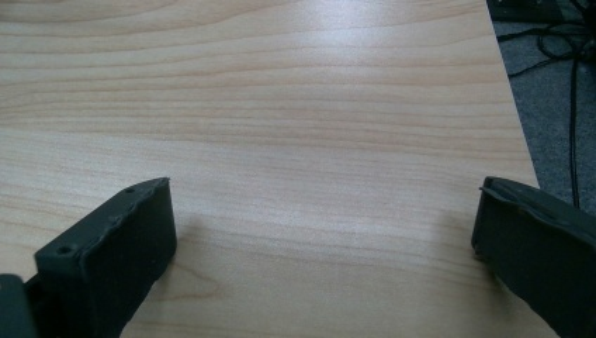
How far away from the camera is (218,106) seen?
122 mm

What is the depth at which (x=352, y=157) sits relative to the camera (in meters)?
0.112

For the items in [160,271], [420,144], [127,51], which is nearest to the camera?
[160,271]

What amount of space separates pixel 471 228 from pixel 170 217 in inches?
3.67

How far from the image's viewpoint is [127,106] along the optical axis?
4.82 inches

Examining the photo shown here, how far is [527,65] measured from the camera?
108.0 cm

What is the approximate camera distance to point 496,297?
3.56 inches

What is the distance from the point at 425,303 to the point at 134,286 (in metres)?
0.078

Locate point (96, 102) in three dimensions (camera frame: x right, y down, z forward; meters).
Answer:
(-0.082, -0.027, 0.124)

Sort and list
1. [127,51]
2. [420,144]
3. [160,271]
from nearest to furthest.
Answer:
[160,271] < [420,144] < [127,51]

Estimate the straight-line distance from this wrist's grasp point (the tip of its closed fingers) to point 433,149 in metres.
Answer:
0.044

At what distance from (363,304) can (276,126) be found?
0.226 ft

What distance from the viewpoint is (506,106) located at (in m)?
0.122

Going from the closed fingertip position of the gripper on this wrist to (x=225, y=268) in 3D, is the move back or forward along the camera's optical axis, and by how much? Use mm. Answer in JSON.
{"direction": "back", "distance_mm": 18}

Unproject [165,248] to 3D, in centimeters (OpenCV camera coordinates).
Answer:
(-3.4, 2.1, 7.9)

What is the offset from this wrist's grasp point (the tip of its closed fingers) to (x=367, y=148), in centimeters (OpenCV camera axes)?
(1.7, -1.4, 0.1)

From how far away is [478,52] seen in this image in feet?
0.442

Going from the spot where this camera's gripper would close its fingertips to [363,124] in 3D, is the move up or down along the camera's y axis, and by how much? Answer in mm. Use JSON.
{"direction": "up", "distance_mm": 24}

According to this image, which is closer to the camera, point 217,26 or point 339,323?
point 339,323

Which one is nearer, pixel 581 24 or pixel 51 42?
pixel 51 42

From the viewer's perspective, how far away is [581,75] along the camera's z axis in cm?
105.9

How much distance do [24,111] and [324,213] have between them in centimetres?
12.5

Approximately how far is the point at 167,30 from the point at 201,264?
10.9 cm

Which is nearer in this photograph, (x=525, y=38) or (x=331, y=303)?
(x=331, y=303)

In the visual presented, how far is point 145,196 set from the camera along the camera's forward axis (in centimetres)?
7.1

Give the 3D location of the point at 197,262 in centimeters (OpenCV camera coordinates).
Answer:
(-3.1, 2.9, 9.6)

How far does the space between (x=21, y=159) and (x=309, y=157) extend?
10.6cm
